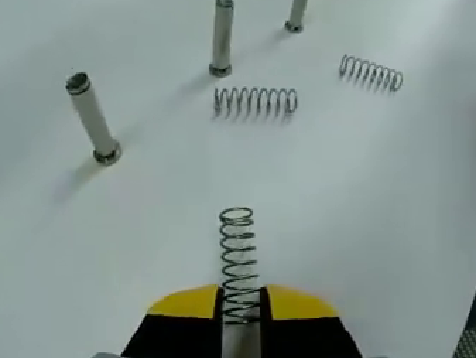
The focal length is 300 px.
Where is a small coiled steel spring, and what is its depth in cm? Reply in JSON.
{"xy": [230, 101], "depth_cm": 19.3}
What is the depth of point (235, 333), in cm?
11.6
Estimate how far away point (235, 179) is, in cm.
16.2
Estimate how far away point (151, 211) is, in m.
0.146
